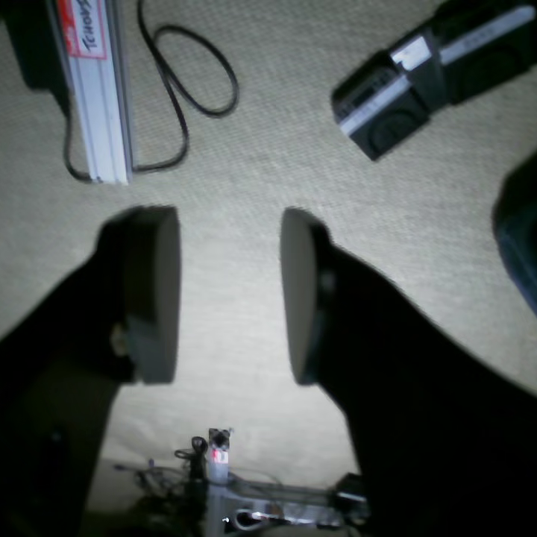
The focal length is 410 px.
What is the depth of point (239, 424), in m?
1.22
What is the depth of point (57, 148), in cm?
74.9
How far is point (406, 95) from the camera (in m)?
0.56
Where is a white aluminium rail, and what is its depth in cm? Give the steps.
Location: (93, 89)
Edge pixels: (70, 94), (125, 85)
Size in the image = sqrt((125 - 70)^2 + (94 - 85)^2) = 56 px
Real size: about 8.0 cm
Depth = focal length * real size / size in the image = 410 * 8.0 / 56 = 58.6 cm
